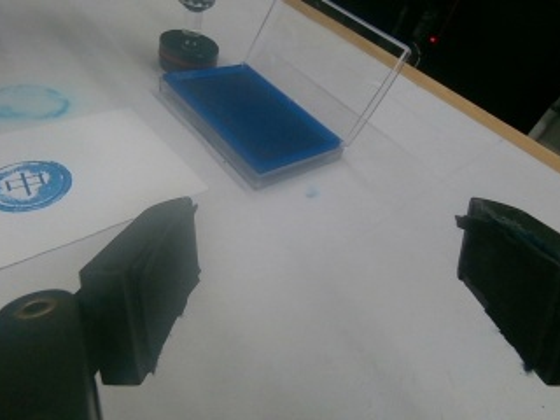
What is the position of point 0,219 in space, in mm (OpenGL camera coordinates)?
(-143, -5, -202)

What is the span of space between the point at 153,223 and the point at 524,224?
0.08 m

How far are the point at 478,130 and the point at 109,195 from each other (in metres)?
0.37

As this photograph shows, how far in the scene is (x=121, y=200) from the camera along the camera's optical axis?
228 millimetres

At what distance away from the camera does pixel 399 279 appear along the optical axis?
229mm

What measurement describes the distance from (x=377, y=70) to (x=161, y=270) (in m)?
0.26

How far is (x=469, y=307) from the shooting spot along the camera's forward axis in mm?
225

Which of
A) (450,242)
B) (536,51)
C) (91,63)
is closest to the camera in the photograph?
(450,242)

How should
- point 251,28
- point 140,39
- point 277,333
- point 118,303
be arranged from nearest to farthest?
1. point 118,303
2. point 277,333
3. point 140,39
4. point 251,28

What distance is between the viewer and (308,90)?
33.5 centimetres

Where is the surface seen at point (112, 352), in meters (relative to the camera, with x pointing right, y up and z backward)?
(-0.029, -0.025, -0.067)

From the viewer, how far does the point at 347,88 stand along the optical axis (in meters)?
0.30

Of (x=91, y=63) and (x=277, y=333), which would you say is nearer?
(x=277, y=333)

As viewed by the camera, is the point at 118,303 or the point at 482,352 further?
the point at 482,352

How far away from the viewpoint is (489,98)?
159.8 cm

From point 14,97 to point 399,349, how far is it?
302 millimetres

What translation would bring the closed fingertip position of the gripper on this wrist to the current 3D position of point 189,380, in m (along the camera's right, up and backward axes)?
(-0.053, -0.067, -0.052)

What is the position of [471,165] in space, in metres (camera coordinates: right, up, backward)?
(0.180, 0.042, -0.348)

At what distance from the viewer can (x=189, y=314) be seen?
0.19 metres

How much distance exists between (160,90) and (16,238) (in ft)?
0.55

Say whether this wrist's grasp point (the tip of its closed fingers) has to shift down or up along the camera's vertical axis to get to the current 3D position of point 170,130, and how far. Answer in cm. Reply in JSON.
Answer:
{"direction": "up", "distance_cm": 6.5}

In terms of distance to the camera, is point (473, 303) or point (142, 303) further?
point (473, 303)

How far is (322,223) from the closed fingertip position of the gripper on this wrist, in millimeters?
138

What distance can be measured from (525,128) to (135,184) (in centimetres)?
173.4

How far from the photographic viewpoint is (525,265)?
2.88 inches

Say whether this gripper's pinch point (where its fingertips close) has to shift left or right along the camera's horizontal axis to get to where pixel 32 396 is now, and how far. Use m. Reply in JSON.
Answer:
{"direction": "left", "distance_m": 0.043}

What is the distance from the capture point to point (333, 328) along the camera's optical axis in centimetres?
19.6
